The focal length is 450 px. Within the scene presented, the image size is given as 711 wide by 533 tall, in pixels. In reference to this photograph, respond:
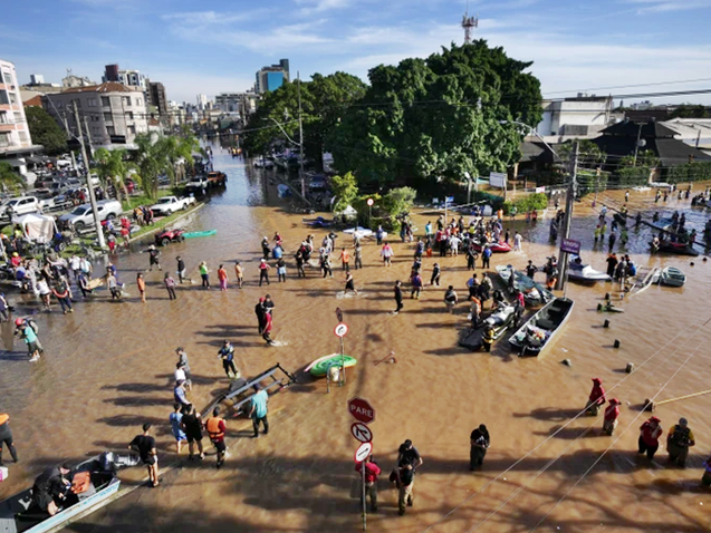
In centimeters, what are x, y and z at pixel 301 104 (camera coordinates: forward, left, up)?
(5346, 635, 1936)

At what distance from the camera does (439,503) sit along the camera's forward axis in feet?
30.8

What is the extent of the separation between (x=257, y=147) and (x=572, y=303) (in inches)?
1815

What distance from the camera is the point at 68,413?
41.2ft

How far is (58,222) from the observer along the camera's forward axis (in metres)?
30.7

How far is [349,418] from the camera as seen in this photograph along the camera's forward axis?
12075 mm

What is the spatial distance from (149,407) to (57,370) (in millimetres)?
4531

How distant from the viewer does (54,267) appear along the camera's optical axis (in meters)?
22.0

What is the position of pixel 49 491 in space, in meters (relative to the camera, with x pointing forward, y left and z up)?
(8.67, 5.85, -4.30)

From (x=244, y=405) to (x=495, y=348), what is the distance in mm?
8607

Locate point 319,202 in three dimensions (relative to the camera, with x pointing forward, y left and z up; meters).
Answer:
(39.73, 3.14, 5.69)

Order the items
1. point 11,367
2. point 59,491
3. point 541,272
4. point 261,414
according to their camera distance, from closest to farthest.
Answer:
1. point 59,491
2. point 261,414
3. point 11,367
4. point 541,272

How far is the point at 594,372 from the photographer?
14101 mm

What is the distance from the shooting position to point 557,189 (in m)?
39.9

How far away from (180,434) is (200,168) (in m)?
57.0

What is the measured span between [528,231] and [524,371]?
751 inches

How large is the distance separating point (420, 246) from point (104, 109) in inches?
2890

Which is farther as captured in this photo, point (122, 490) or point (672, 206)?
point (672, 206)

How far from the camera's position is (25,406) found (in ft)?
42.5

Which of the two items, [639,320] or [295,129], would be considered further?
[295,129]

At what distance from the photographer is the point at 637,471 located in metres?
10.2

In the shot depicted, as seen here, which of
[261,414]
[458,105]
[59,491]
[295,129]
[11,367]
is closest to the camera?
[59,491]

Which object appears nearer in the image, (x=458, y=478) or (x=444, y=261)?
(x=458, y=478)
